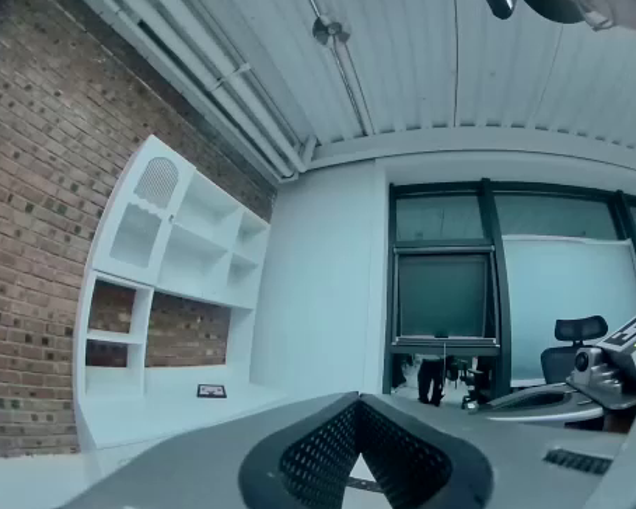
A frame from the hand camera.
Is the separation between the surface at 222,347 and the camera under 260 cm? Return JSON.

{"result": true}

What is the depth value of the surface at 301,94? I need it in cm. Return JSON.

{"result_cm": 162.8}

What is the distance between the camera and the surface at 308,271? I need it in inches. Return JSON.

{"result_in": 68.1}

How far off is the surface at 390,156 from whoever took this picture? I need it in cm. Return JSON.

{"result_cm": 182.1}

